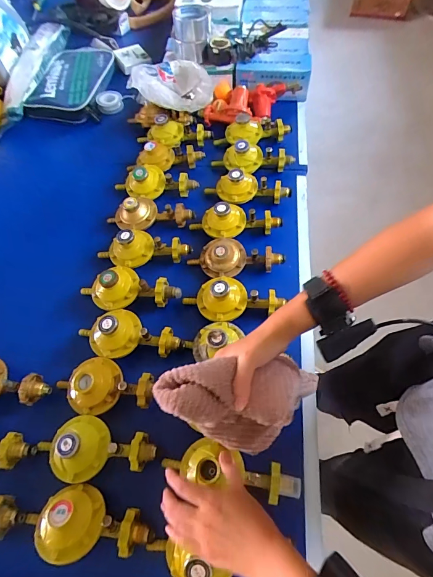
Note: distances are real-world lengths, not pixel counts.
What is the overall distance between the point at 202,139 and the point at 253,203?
209mm

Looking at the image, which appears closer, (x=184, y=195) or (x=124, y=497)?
(x=124, y=497)

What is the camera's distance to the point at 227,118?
83.0 cm

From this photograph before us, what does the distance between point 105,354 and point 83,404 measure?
0.255 ft

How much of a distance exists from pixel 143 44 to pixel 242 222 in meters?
0.862

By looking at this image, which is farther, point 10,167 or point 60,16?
point 60,16

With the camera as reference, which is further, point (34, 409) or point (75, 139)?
point (75, 139)

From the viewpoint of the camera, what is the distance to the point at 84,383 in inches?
19.41

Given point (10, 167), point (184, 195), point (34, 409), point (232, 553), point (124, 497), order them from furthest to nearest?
point (10, 167) → point (184, 195) → point (34, 409) → point (124, 497) → point (232, 553)

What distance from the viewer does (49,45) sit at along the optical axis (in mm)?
969

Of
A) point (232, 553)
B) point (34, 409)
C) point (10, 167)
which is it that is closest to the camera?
point (232, 553)

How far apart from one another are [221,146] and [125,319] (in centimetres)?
49.1

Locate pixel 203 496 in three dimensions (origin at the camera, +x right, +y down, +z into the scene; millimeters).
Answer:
(-14, 227, 380)

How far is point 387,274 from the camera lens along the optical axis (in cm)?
37.0

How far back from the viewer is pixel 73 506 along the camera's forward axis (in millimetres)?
422

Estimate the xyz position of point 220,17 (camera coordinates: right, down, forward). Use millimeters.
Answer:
(11, -747, 959)

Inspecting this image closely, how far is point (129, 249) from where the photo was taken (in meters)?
0.626

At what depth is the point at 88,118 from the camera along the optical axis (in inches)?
34.66

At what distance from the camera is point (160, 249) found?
646 mm

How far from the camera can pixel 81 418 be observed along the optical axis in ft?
1.603

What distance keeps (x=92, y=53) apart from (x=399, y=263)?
1062mm

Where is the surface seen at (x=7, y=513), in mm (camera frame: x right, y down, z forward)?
(-262, 282, 436)

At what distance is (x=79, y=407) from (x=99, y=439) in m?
0.059
